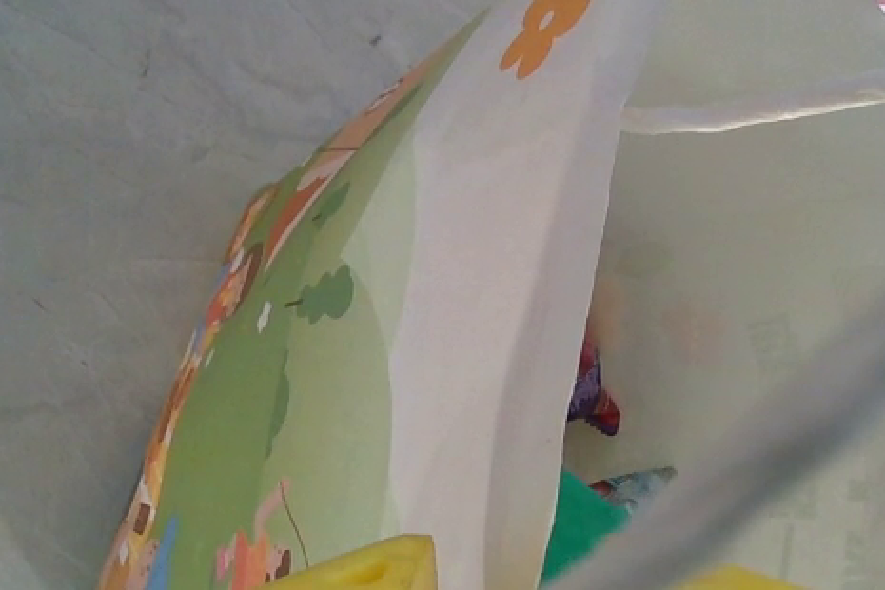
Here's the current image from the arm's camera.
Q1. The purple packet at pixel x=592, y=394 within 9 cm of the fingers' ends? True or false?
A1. False

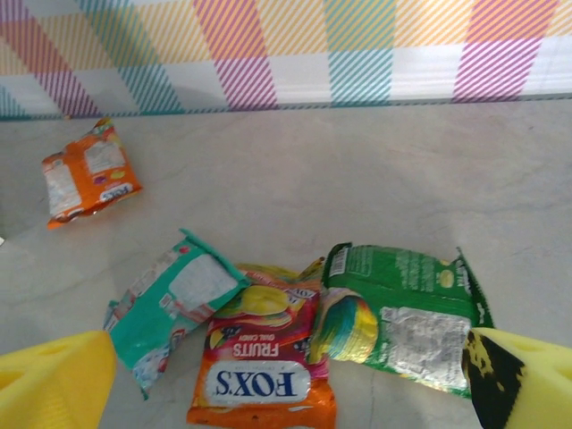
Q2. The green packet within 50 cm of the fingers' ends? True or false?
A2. True

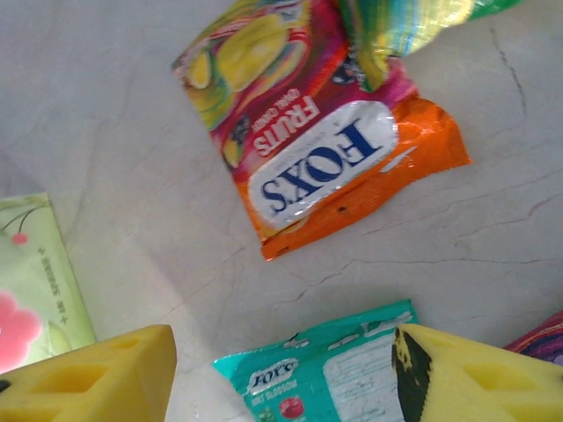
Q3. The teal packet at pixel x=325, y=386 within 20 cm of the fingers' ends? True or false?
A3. True

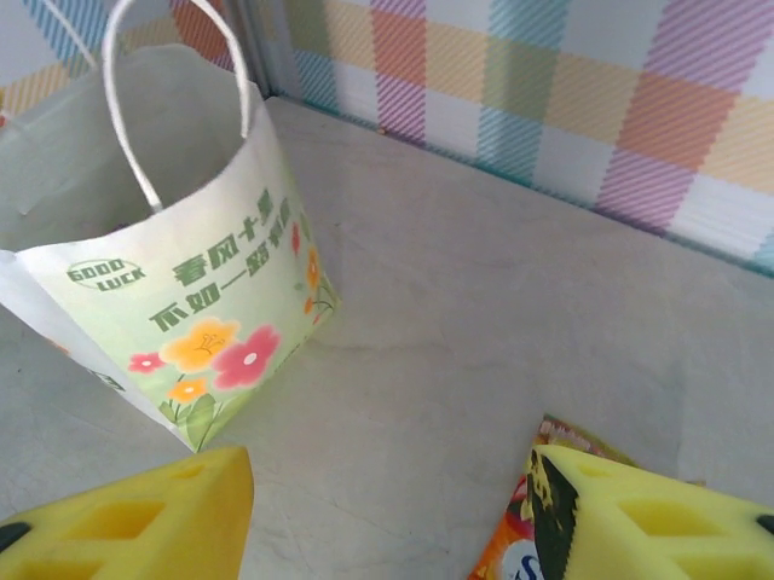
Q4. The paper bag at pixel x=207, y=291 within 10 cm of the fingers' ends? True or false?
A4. False

